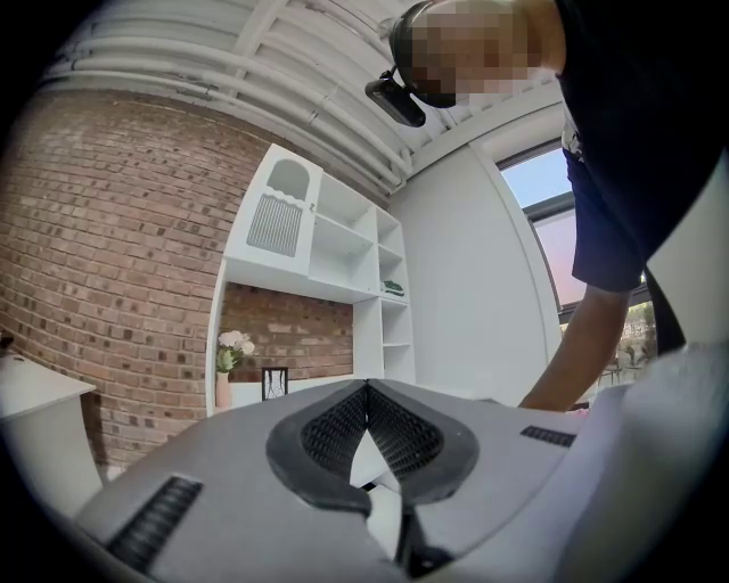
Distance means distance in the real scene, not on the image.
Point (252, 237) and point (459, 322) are 134.2 centimetres apart.
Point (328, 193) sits 102.7 centimetres from the camera.
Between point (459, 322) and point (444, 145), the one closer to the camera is point (459, 322).
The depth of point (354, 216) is 125.5 centimetres.
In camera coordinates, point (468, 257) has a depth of 122.2 centimetres.
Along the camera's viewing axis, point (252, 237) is 54.2 centimetres out.
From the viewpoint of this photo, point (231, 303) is 70.8 centimetres away.
